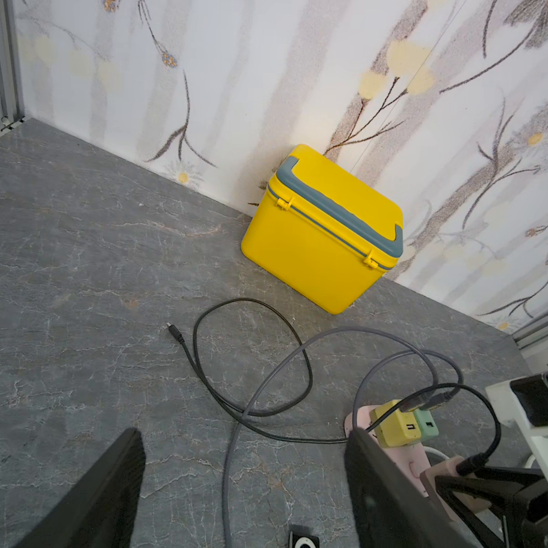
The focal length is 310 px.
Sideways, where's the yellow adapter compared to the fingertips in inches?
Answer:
Right 7.0 inches
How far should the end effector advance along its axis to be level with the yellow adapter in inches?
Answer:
6.7 inches
